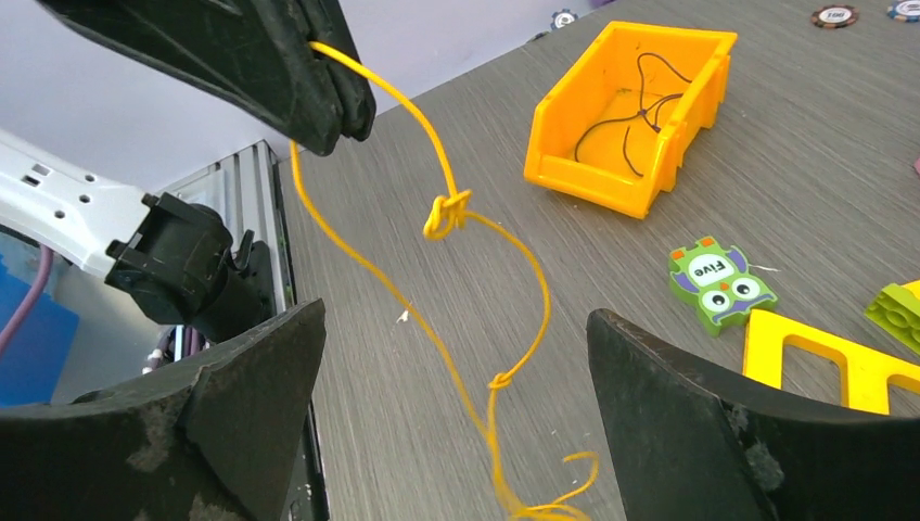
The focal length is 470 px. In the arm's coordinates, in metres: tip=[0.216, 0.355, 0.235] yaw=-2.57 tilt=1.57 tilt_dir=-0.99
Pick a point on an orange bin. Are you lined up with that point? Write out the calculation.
Orange bin: at (604, 151)
Going straight down, the gripper lands at: (546, 487)
Gap right in the image ≈ 0.093 m
Gap up in the image ≈ 0.302 m
Image right, in the arm's axes = (cos(yaw), sin(yaw)) = (cos(-2.57), sin(-2.57)) = (-0.841, -0.541)
Image up, in the arm's axes = (-sin(yaw), cos(yaw)) = (0.541, -0.841)
Move = gap right × image right + gap up × image up = 0.093 × (-0.841, -0.541) + 0.302 × (0.541, -0.841) = (0.085, -0.304) m
New position = tip + move = (0.216, 0.355) + (0.085, -0.304) = (0.301, 0.051) m
Distance to move = √(0.085² + (-0.304)²) = 0.316 m
Lined up (within 0.02 m)? 0.316 ≥ 0.02, so no
